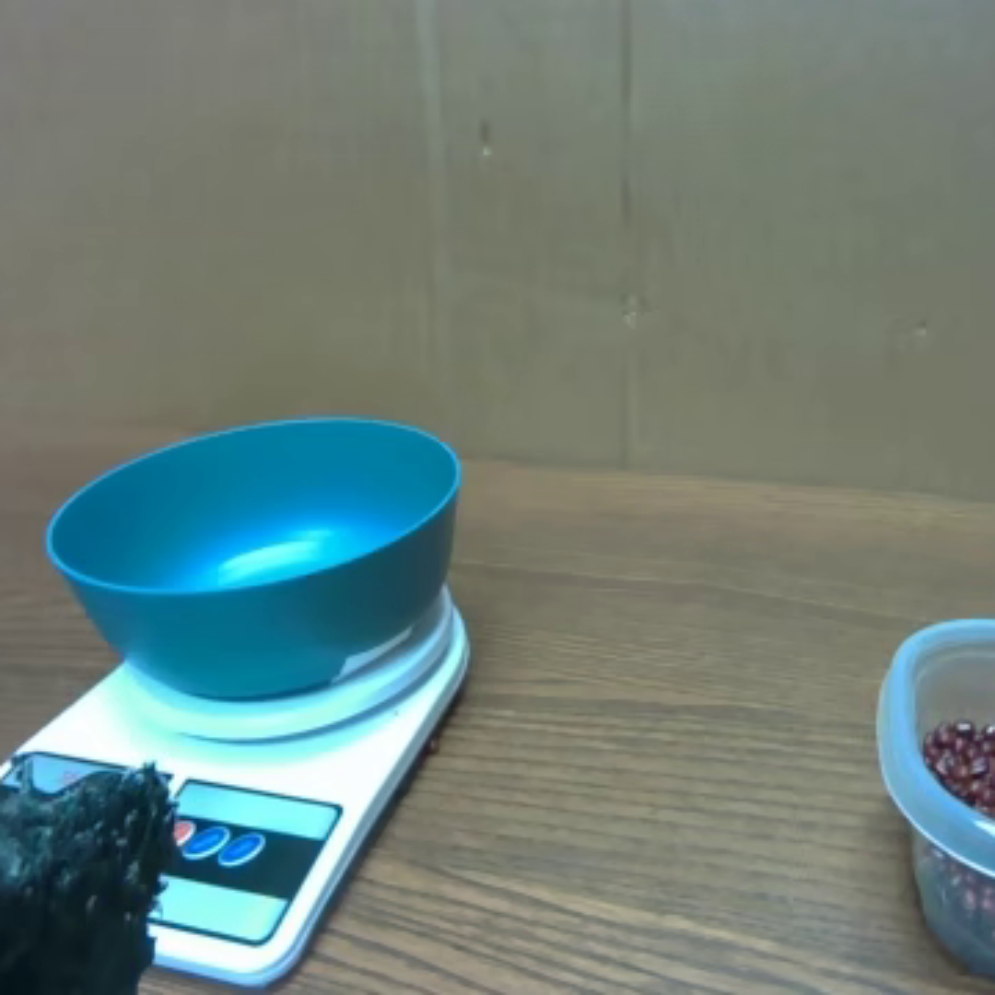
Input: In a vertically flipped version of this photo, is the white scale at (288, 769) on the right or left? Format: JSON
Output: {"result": "left"}
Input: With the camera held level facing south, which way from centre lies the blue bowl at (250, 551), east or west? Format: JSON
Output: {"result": "east"}
